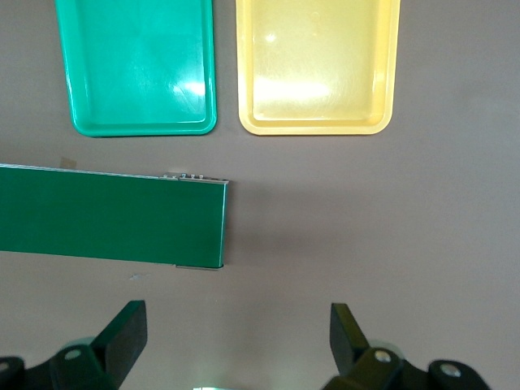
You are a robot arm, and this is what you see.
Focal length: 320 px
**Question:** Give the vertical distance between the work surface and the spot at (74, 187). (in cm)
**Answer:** 6.9

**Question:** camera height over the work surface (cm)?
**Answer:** 58.2

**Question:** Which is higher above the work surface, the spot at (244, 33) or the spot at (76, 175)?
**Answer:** spot at (76, 175)

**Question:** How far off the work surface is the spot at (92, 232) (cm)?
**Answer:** 7.1

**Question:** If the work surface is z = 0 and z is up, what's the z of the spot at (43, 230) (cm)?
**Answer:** 7.1

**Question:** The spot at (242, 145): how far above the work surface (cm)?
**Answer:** 0.0

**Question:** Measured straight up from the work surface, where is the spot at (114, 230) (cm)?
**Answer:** 7.1

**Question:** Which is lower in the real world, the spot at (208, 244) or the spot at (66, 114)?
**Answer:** spot at (66, 114)

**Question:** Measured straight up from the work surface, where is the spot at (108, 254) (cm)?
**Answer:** 7.2

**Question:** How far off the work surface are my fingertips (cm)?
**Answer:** 43.4

